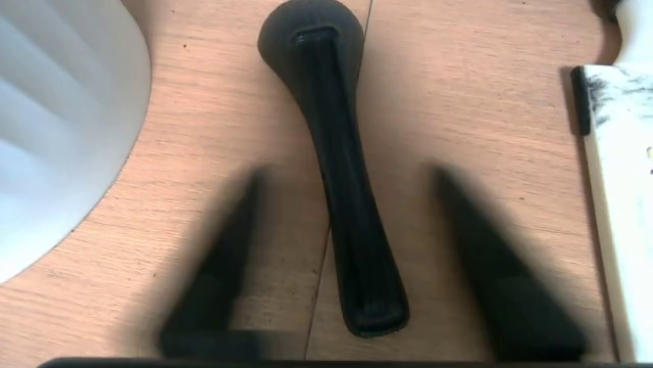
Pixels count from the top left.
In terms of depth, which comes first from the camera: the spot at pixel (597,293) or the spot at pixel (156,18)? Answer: The spot at pixel (597,293).
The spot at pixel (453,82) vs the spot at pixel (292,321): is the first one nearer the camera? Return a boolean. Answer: False
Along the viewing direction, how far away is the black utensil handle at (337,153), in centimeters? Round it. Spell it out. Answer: Eleven centimetres.
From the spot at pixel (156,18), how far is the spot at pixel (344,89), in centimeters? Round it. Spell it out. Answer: Eleven centimetres.
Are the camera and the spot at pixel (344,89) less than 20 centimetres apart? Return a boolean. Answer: True
